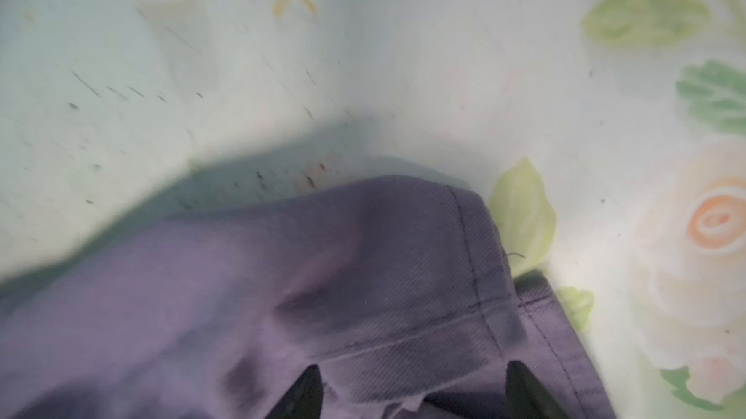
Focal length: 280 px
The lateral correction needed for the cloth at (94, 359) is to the left.
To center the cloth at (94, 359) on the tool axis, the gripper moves 7 in left and 2 in down.
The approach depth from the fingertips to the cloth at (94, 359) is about 2 in.
